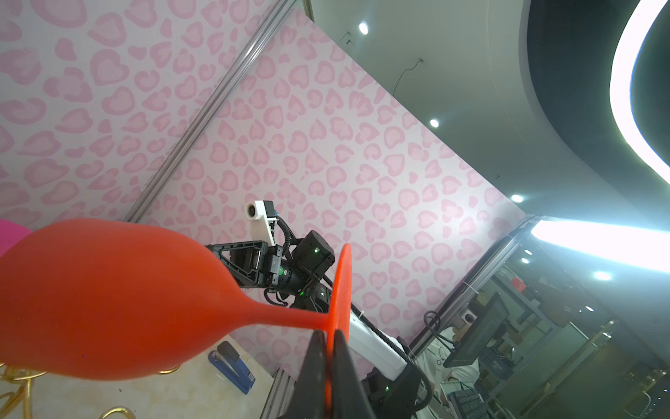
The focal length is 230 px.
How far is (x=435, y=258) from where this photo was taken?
0.80m

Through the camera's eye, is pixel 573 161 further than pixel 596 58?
Yes

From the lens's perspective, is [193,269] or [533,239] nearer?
[193,269]

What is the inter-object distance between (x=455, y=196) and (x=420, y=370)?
53.4cm

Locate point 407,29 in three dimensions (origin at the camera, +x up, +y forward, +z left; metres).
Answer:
(1.490, 2.067, -0.720)

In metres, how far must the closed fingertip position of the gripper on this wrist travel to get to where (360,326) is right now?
0.40

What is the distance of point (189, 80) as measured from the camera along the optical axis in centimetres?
67.6

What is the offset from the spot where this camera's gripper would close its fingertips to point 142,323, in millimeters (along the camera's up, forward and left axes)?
(2, 12, 83)

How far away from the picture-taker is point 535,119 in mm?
1932

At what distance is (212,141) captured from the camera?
824 mm

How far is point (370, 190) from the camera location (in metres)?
0.81

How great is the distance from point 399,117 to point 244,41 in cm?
55.1

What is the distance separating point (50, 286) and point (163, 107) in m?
0.72

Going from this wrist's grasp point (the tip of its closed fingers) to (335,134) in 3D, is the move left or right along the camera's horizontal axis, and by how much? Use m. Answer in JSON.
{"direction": "right", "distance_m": 0.034}

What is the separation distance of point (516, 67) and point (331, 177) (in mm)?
1826

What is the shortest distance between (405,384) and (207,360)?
1.803ft

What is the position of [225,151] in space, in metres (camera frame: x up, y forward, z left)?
(0.190, 0.825, 0.353)

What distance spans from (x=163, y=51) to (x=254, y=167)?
36.6cm

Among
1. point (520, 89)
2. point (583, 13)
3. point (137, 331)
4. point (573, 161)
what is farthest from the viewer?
point (573, 161)

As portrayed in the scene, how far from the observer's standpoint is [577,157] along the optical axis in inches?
78.40

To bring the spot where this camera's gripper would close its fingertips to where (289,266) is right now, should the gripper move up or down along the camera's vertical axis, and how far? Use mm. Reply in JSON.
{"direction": "down", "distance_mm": 49}

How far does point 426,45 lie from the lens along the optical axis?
6.777 ft

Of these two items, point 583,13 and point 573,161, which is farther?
point 573,161

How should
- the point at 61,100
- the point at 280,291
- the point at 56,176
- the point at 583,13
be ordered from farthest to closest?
the point at 583,13, the point at 56,176, the point at 61,100, the point at 280,291

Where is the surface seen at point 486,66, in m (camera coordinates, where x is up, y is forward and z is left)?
(1.049, 1.835, -1.265)

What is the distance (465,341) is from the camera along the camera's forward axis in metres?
0.60

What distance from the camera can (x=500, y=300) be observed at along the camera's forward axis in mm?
612
